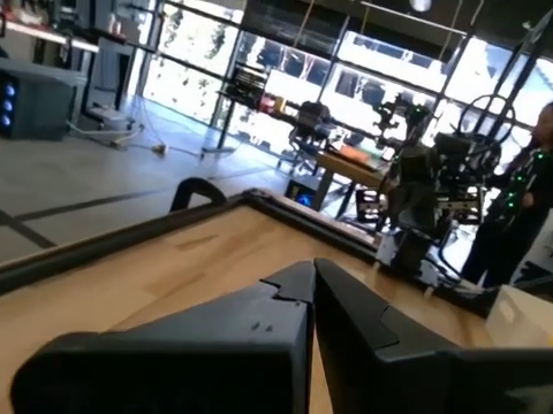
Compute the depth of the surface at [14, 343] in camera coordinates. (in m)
0.30
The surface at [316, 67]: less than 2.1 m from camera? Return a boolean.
False
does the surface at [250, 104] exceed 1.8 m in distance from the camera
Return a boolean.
True
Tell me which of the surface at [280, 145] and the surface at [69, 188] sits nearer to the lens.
surface at [69, 188]
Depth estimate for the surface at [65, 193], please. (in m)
2.45
